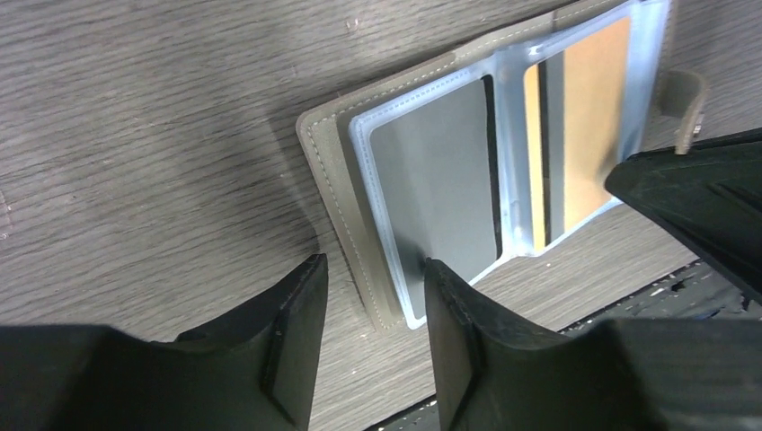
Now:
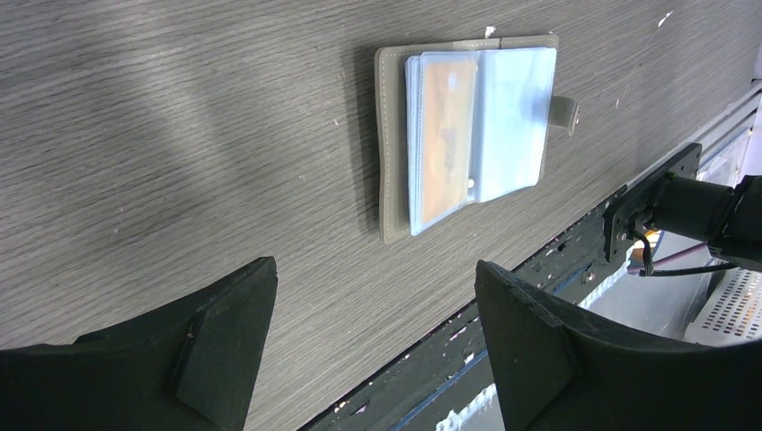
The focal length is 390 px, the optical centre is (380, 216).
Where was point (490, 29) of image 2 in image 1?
out of view
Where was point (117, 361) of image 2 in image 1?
on the gripper
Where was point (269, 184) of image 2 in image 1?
[234, 185]
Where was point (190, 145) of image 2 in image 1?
[106, 124]
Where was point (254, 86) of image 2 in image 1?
[204, 39]
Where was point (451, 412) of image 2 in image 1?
out of view
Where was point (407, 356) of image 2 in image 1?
[434, 402]
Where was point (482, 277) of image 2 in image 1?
on the gripper
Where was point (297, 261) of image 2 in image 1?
hidden
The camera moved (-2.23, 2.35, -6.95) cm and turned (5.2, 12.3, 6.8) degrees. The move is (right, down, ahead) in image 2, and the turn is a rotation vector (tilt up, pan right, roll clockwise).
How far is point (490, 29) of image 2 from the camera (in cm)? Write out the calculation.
Same point in image 1: out of view, so can't triangulate
Estimated depth ≈ 23.6 cm
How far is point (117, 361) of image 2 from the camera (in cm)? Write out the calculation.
Same point in image 1: it moves with the camera, so can't triangulate
Estimated depth ≈ 5.9 cm
